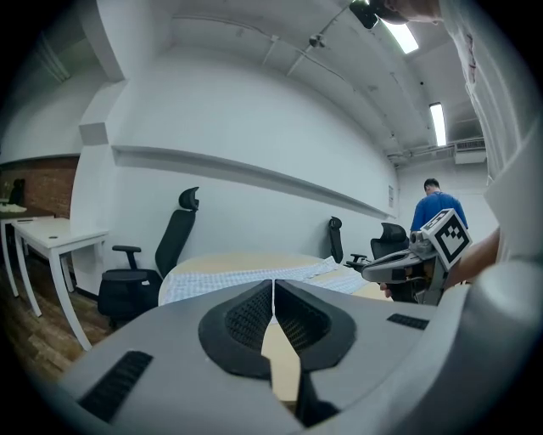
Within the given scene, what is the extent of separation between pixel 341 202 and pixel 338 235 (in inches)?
22.08

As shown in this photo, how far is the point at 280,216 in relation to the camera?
143.9 cm

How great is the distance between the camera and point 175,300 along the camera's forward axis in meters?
0.272

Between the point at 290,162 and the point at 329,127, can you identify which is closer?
the point at 290,162

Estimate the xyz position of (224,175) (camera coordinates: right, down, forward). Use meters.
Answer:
(-0.474, -0.403, 1.176)

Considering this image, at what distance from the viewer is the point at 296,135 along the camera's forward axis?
1.371 m

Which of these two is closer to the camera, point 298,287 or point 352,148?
point 298,287

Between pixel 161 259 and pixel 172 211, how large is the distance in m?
0.434

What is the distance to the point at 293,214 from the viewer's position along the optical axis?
151.4cm

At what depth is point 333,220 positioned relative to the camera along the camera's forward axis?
1641mm

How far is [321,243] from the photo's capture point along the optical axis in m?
1.722

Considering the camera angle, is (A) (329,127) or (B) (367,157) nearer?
(A) (329,127)

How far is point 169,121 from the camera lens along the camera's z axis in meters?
0.793

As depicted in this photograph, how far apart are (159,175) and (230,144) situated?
71.6 cm

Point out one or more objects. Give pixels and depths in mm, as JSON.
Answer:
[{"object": "pants", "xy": [247, 276], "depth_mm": 520}]

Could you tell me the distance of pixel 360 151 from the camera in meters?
2.014

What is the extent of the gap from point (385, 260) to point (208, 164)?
137.2 cm

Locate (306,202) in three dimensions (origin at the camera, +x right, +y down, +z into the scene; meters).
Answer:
(0.430, -0.180, 1.604)
